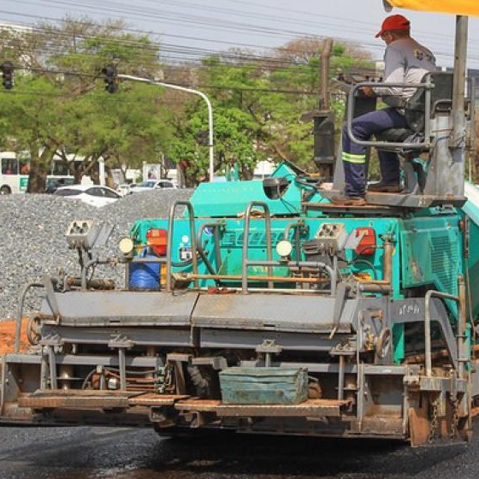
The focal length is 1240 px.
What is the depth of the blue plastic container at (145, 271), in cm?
850.8
